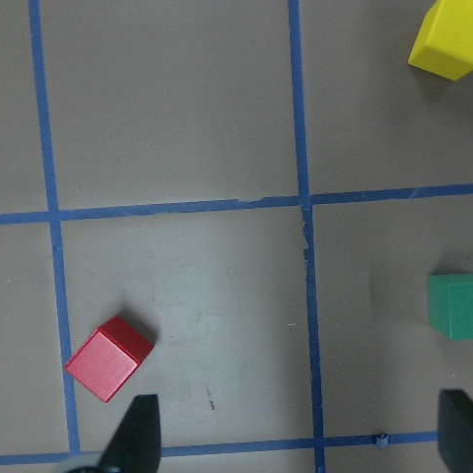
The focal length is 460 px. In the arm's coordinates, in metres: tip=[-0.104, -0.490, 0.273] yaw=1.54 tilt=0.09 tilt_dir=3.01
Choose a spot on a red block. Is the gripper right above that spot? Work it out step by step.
Red block: at (115, 350)
Spot straight below the gripper: (272, 290)
Error right in the image ≈ -0.138 m
Error up in the image ≈ -0.042 m
Image right, in the arm's axes = (cos(yaw), sin(yaw)) = (cos(1.54), sin(1.54)) = (0.031, 1.000)
Image up, in the arm's axes = (-sin(yaw), cos(yaw)) = (-1.000, 0.031)
Move = error right × image right + error up × image up = -0.138 × (0.031, 1.000) + (-0.042) × (-1.000, 0.031) = (0.038, -0.139) m
Goal = tip + move = (-0.104, -0.490) + (0.038, -0.139) = (-0.066, -0.629) m
Length of the move = √(0.038² + (-0.139)²) = 0.144 m
Lined up (within 0.02 m)? 0.144 ≥ 0.02, so no
